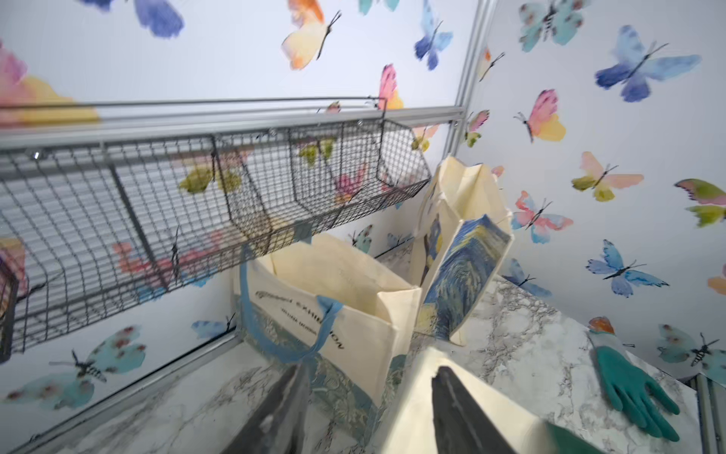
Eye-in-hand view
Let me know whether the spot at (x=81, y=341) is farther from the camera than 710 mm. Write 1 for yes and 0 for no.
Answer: 0
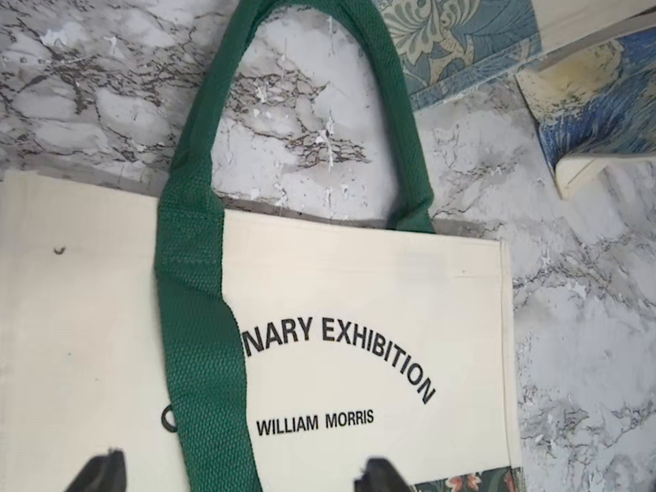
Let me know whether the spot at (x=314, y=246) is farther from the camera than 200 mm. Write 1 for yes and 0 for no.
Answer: 1
